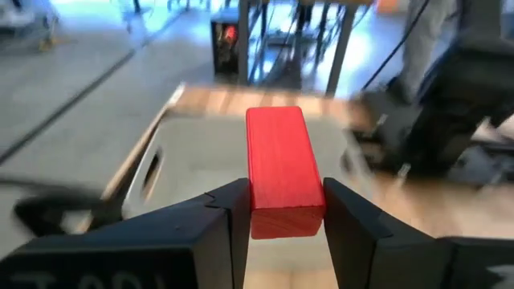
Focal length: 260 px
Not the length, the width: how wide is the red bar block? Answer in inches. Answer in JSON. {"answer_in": 1.1}
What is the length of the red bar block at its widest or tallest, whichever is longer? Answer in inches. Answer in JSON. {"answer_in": 2.4}
